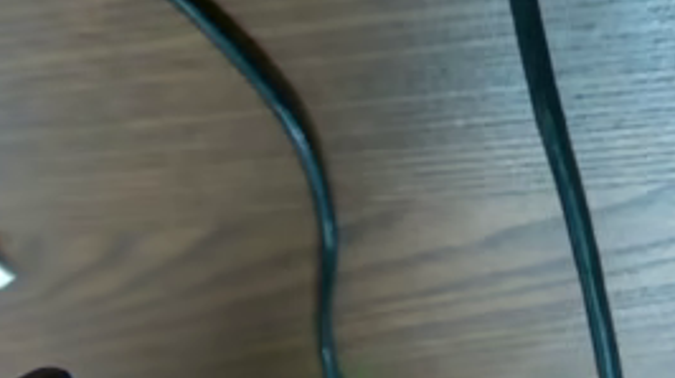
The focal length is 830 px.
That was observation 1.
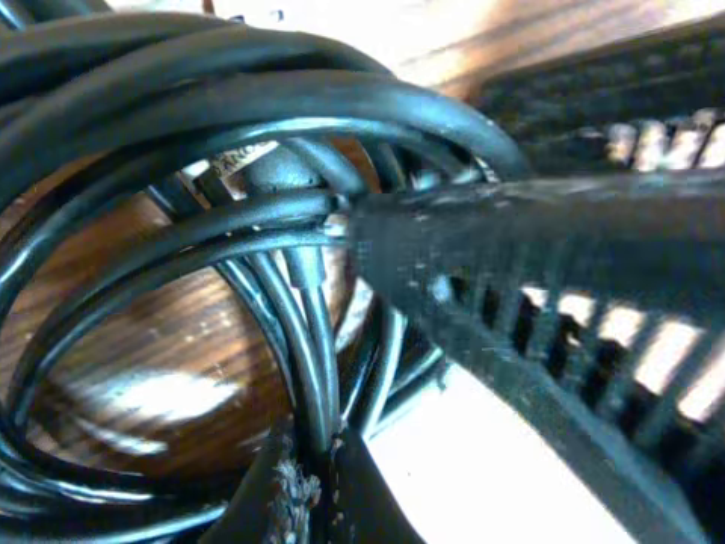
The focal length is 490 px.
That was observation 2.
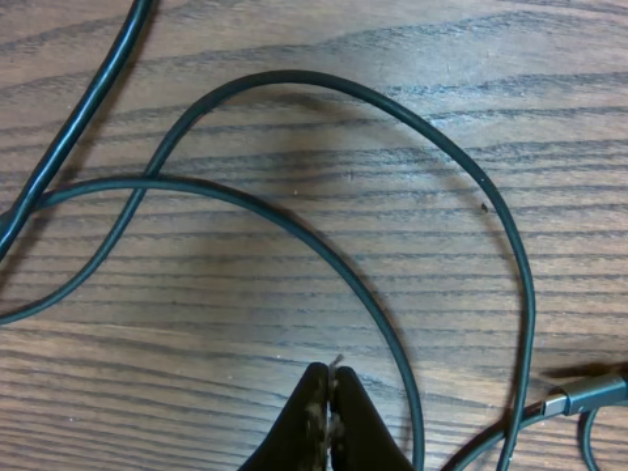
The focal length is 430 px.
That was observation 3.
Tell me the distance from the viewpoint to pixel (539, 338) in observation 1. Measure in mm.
~256 millimeters
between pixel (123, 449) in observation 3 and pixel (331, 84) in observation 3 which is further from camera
Pixel (123, 449) in observation 3
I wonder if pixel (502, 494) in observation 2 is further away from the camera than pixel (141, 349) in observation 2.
Yep
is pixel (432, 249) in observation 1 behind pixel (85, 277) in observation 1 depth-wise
Nope
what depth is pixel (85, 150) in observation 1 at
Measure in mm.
~226 millimeters
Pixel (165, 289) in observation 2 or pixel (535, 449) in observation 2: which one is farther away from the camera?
Pixel (535, 449) in observation 2
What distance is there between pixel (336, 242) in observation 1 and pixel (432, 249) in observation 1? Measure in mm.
~27 millimeters
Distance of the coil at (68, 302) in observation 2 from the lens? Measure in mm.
~76 millimeters
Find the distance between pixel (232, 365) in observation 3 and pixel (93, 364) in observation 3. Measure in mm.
~50 millimeters
